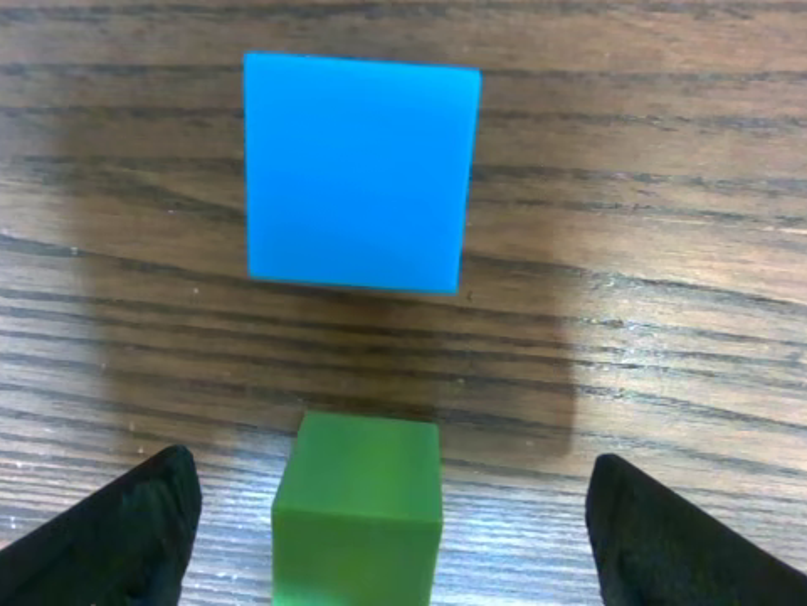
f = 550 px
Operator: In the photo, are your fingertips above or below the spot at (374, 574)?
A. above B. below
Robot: A.
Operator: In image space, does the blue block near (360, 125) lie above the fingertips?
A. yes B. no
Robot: A.
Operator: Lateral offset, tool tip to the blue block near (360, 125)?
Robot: left by 0.003 meters
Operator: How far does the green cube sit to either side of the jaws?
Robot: left by 0.005 meters
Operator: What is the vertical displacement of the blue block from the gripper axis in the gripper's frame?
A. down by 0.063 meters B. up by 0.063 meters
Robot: B.
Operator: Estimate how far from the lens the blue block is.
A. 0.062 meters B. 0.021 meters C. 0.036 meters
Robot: A.
